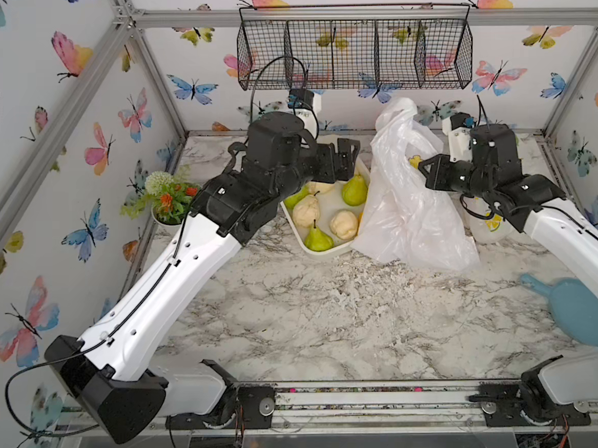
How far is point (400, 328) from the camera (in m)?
0.855
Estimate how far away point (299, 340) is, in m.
0.839
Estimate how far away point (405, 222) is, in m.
0.801
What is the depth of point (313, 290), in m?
0.911
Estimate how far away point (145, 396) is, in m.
0.417
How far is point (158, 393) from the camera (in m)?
0.438
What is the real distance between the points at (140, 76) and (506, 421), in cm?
118.9
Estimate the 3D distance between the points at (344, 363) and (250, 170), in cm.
52.3
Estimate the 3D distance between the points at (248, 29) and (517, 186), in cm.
73.1
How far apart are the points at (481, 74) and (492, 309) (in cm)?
64.1
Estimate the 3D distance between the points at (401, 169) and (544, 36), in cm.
59.6
